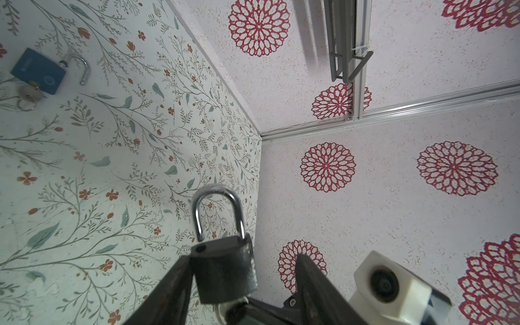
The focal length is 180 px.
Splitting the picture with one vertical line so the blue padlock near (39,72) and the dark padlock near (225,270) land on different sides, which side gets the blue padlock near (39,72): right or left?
Left

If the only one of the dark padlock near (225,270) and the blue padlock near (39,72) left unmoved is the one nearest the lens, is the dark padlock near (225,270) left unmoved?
Yes

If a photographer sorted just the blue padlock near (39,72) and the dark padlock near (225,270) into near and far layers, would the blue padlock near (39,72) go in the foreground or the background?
The background

